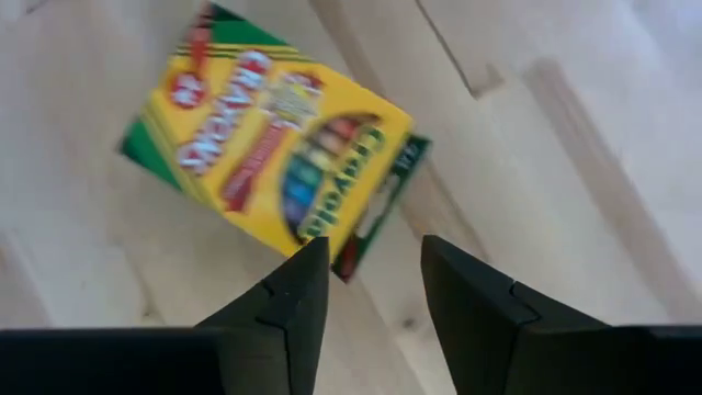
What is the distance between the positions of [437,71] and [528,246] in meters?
0.092

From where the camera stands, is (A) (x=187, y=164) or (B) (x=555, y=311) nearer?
(B) (x=555, y=311)

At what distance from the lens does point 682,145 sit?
0.166 m

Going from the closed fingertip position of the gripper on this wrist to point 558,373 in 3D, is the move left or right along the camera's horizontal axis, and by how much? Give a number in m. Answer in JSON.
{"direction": "right", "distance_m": 0.019}

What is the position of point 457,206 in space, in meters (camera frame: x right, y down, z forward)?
(0.051, 0.005, 0.166)

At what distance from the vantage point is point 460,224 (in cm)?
16.6

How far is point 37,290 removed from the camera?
16.7 centimetres

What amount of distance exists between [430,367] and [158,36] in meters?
0.203

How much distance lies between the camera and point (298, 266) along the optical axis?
8.3 centimetres

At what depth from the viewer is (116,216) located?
16.8 cm

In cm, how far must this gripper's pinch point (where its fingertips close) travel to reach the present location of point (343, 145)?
4.9

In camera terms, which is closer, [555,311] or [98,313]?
[555,311]

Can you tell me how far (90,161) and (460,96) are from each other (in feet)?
0.586

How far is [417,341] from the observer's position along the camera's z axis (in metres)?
0.164

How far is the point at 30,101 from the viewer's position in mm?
171

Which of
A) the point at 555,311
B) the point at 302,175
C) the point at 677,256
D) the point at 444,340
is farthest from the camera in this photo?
the point at 677,256

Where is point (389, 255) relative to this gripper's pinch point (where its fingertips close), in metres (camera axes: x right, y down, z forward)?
(0.008, 0.008, 0.056)

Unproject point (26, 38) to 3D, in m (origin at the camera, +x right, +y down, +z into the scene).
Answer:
(-0.157, -0.077, 0.173)

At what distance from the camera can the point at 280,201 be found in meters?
0.137

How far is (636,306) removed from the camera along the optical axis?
16.3 centimetres

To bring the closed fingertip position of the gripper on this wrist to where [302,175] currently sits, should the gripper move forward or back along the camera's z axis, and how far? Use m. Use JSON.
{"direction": "forward", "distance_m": 0.028}

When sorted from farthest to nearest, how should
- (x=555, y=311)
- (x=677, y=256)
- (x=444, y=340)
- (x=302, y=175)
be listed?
(x=677, y=256), (x=302, y=175), (x=444, y=340), (x=555, y=311)

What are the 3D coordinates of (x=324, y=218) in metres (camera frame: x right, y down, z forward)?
(-0.009, 0.008, 0.137)

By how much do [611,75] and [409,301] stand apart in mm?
143

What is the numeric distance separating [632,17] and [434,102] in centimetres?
10.3

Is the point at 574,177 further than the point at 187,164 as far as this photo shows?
Yes

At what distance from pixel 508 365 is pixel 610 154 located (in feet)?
0.488
